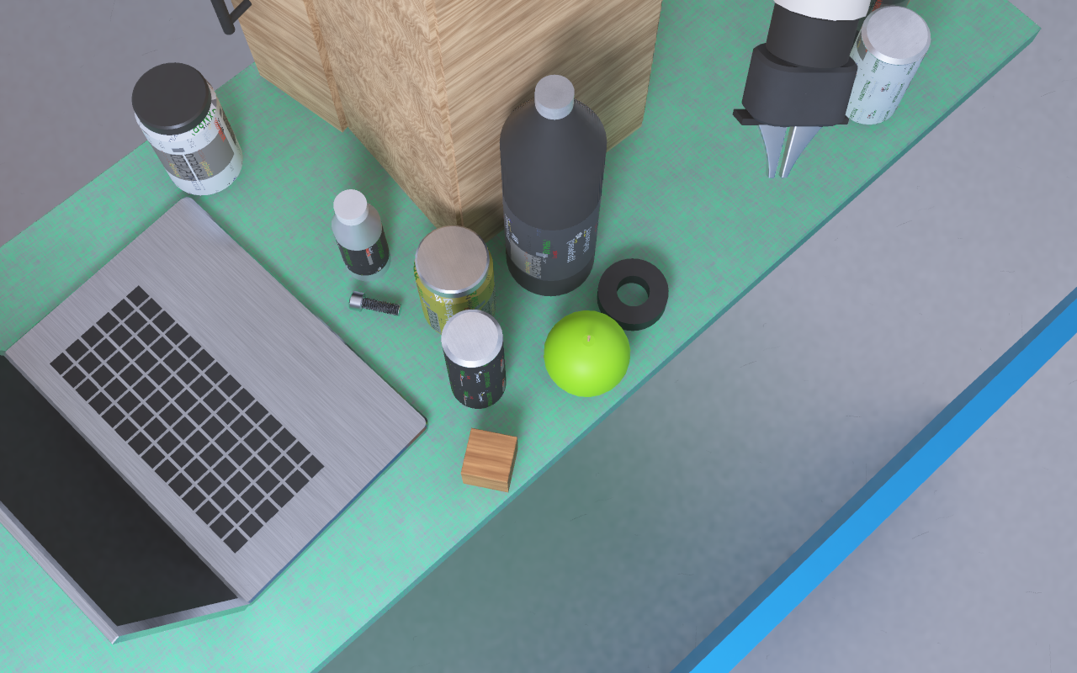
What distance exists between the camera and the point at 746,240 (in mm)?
1243

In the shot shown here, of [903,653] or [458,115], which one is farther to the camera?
[903,653]

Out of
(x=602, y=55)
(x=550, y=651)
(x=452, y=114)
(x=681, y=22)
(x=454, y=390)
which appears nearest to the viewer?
(x=452, y=114)

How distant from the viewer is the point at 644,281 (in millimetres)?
1210

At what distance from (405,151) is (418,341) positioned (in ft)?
0.607

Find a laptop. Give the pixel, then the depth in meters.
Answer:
(185, 431), 1.162 meters

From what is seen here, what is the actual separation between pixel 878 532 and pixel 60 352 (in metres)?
1.343

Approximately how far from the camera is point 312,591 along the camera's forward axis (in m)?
1.125

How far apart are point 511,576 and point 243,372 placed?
916mm

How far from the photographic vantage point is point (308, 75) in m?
1.207

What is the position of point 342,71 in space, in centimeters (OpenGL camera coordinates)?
(-18.2, 24.6, -115.0)

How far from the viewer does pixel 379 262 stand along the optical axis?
1199 millimetres

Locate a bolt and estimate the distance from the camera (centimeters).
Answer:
(373, 304), 120.5 centimeters

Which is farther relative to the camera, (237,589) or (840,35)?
(237,589)

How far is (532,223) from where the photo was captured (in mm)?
1072

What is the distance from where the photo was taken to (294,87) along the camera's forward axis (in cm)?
126.1

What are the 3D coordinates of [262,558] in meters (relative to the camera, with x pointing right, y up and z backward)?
(-0.249, -0.200, -1.123)

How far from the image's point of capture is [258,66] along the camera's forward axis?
128.4cm

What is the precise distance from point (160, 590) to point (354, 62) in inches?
18.79
